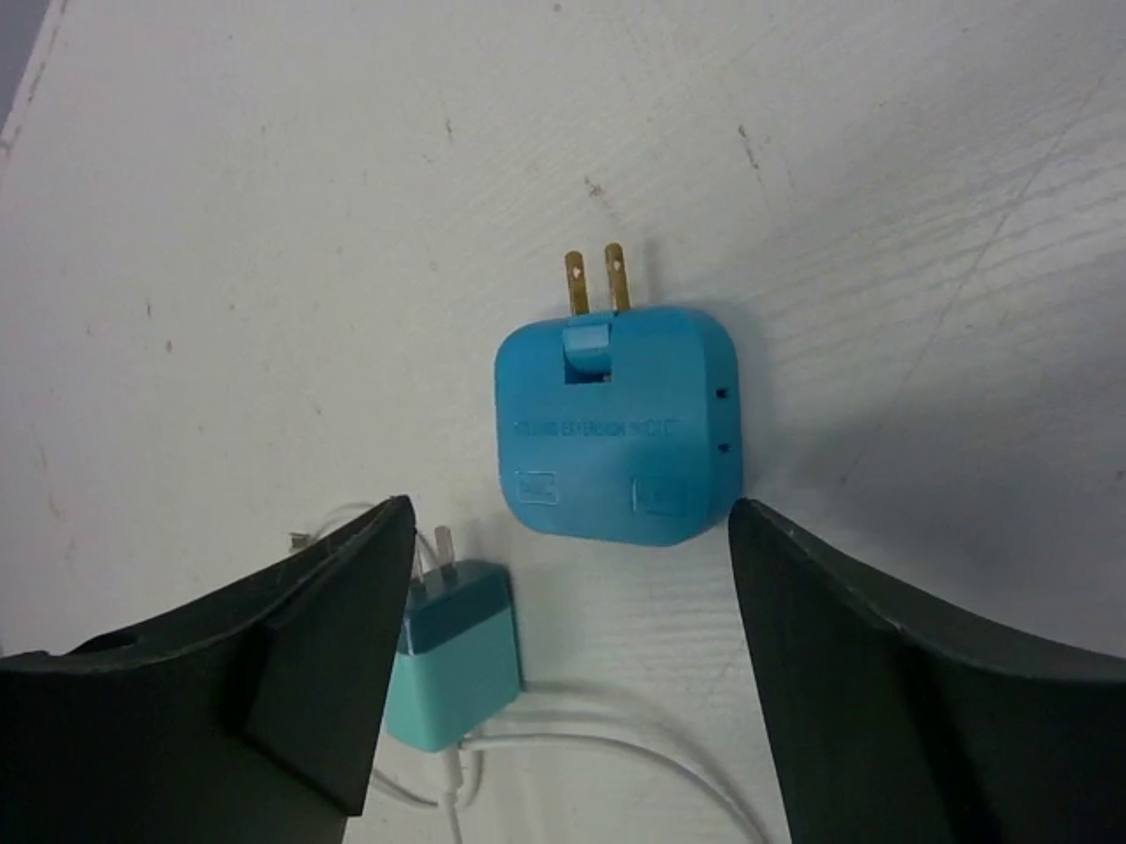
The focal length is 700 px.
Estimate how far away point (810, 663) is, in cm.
9.9
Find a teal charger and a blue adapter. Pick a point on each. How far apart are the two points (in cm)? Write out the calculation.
Teal charger: at (454, 660), depth ≈ 20.1 cm
Blue adapter: at (616, 422), depth ≈ 16.7 cm
Gap in the image plane ≈ 8.2 cm
Depth gap = 20.1 - 16.7 = 3.4 cm
Total distance = √(gap in the image plane² + depth gap²) = √(8.2² + 3.4²) = 8.9 cm
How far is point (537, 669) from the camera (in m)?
0.22
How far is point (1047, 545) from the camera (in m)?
0.13
